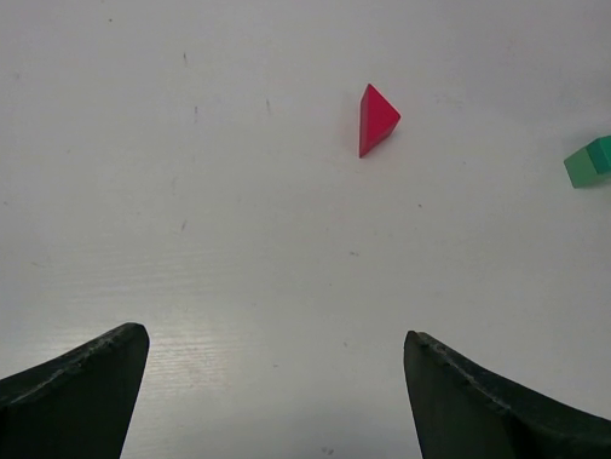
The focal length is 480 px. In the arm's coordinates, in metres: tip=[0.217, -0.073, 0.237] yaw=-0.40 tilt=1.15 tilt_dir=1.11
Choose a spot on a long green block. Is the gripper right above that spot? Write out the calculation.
Long green block: at (610, 156)
Going straight down, the gripper lands at: (240, 382)
Error right in the image ~ 0.309 m
Error up in the image ~ 0.195 m
Image right, in the arm's axes = (cos(yaw), sin(yaw)) = (cos(-0.40), sin(-0.40)) = (0.921, -0.389)
Image up, in the arm's axes = (-sin(yaw), cos(yaw)) = (0.389, 0.921)
Move = error right * image right + error up * image up = 0.309 * (0.921, -0.389) + 0.195 * (0.389, 0.921) = (0.360, 0.059) m
New position = tip + move = (0.217, -0.073) + (0.360, 0.059) = (0.577, -0.014) m
Distance to move = sqrt(0.360**2 + 0.059**2) = 0.365 m
Lined up (within 0.02 m)? 0.365 >= 0.02, so no
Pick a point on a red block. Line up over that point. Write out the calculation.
Red block: at (379, 120)
Going straight down, the gripper lands at: (240, 382)
Error right in the image ~ 0.107 m
Error up in the image ~ 0.218 m
Image right, in the arm's axes = (cos(yaw), sin(yaw)) = (cos(-0.40), sin(-0.40)) = (0.921, -0.389)
Image up, in the arm's axes = (-sin(yaw), cos(yaw)) = (0.389, 0.921)
Move = error right * image right + error up * image up = 0.107 * (0.921, -0.389) + 0.218 * (0.389, 0.921) = (0.183, 0.159) m
New position = tip + move = (0.217, -0.073) + (0.183, 0.159) = (0.400, 0.086) m
Distance to move = sqrt(0.183**2 + 0.159**2) = 0.242 m
Already lined up (within 0.02 m)? 0.242 >= 0.02, so no
